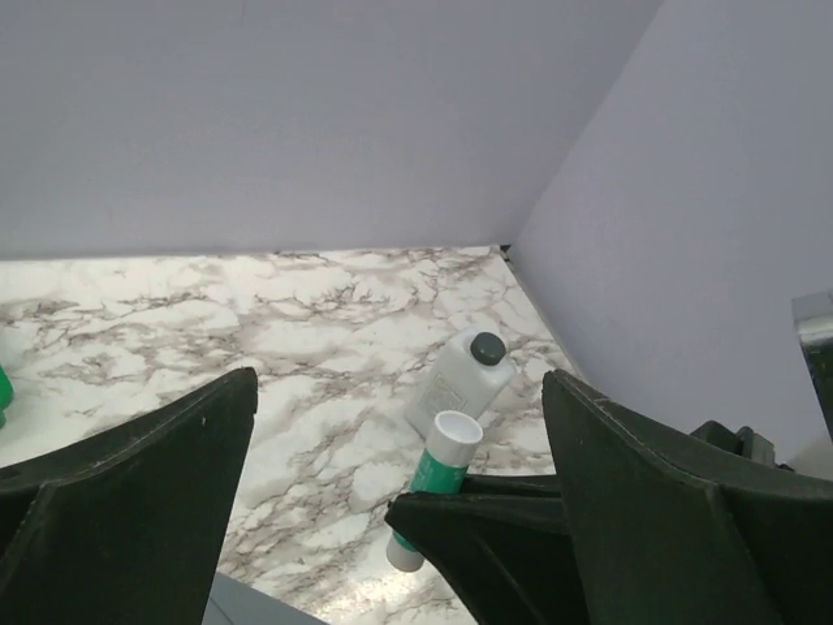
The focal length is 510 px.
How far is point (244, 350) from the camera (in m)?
0.635
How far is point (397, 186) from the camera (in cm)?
76.5
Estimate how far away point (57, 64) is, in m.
0.471
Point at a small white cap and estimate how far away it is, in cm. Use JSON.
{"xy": [409, 560], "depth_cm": 21.9}
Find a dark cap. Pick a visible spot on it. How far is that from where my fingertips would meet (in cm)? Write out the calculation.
Where the fingertips would meet: at (398, 383), depth ≈ 14.9 cm
Dark cap: at (487, 348), depth ≈ 52.9 cm
Ahead = object depth − fingertip depth = 52.9 − 14.9 = 38.0 cm
Right of the fingertips ≈ 7.6 cm
Down from the fingertips ≈ 1.2 cm
Straight-line distance = √(ahead² + right² + down²) = √(38.0² + 7.6² + 1.2²) = 38.8 cm
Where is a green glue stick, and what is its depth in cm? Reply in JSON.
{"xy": [452, 461], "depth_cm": 20.0}
